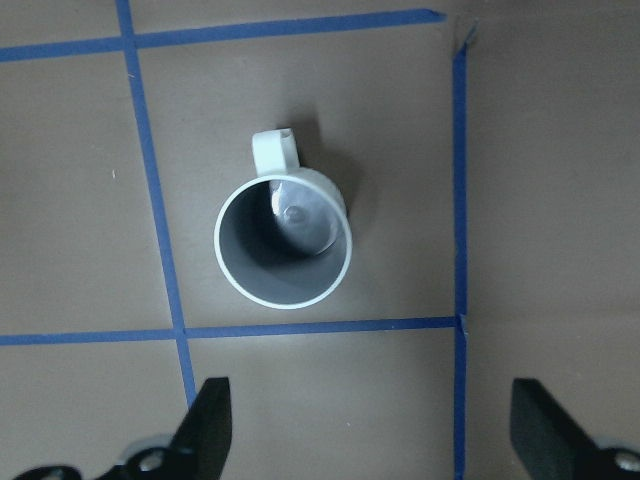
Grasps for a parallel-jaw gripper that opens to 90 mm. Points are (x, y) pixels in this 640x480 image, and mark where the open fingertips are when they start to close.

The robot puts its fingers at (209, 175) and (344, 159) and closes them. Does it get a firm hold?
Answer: No

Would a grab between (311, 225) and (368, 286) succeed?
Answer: Yes

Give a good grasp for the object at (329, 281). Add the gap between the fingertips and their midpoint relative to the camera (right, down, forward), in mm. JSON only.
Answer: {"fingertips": [[220, 197], [358, 209]], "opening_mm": 90, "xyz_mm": [-22, -25, 302]}

